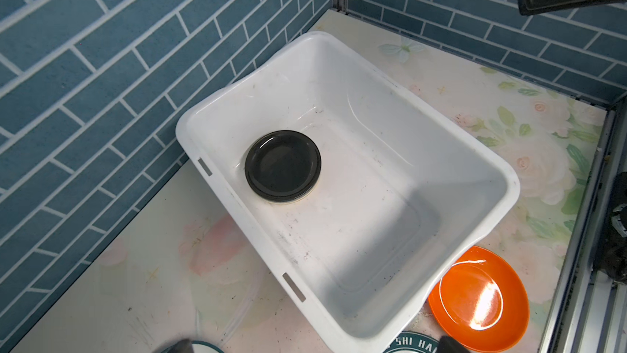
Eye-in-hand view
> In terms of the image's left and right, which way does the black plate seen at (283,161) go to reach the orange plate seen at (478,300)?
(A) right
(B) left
(A)
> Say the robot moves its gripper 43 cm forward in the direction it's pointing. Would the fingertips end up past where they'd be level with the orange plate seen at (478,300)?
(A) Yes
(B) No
(A)
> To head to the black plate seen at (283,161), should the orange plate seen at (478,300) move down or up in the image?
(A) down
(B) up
(B)
